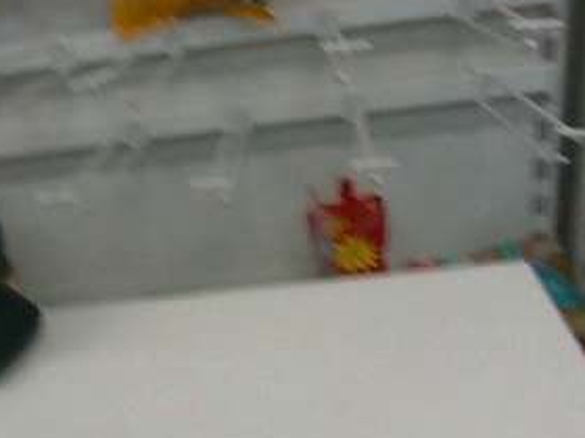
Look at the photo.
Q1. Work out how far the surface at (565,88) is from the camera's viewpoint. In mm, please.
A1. Its depth is about 1064 mm.

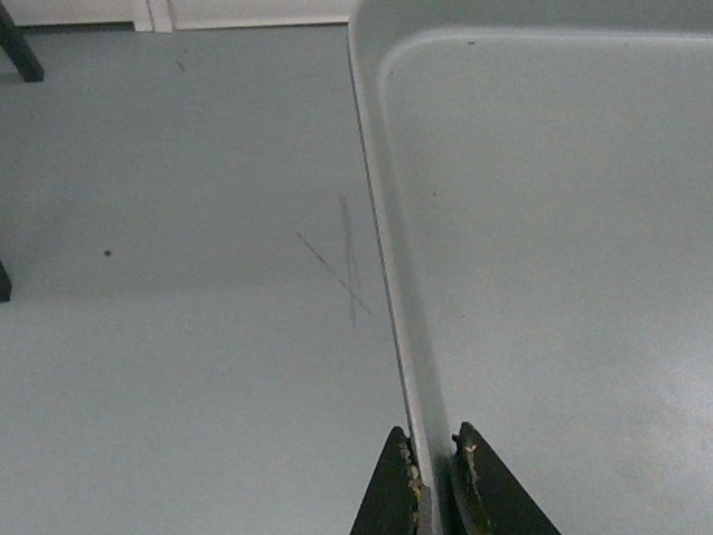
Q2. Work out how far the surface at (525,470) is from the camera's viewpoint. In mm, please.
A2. Its depth is about 102 mm.

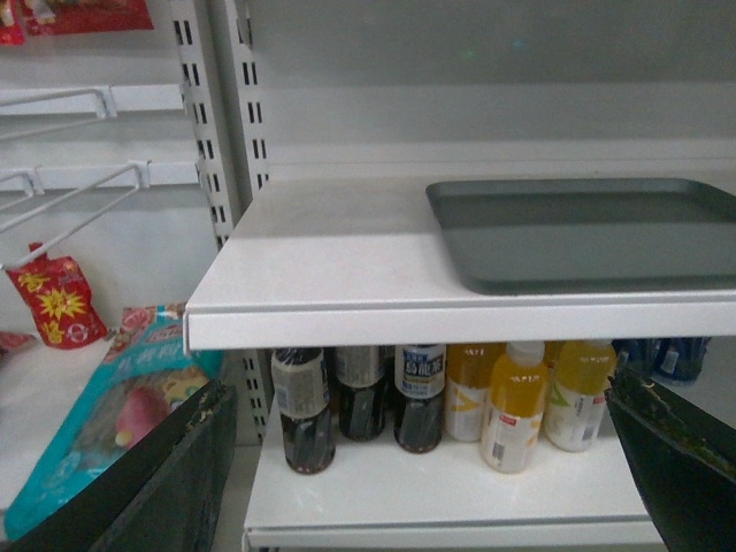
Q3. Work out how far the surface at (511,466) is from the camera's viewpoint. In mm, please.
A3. Its depth is about 567 mm.

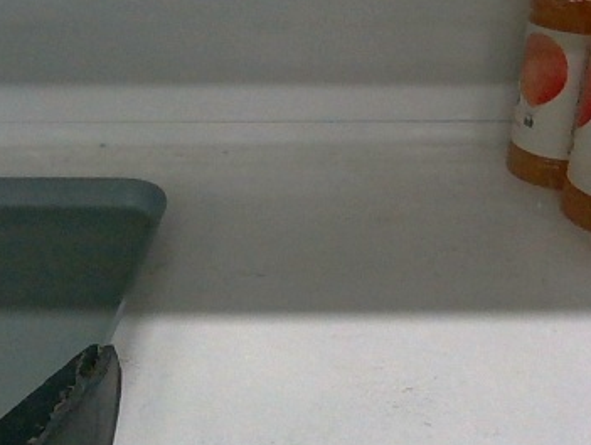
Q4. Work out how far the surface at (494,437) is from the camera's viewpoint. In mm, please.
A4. Its depth is about 267 mm.

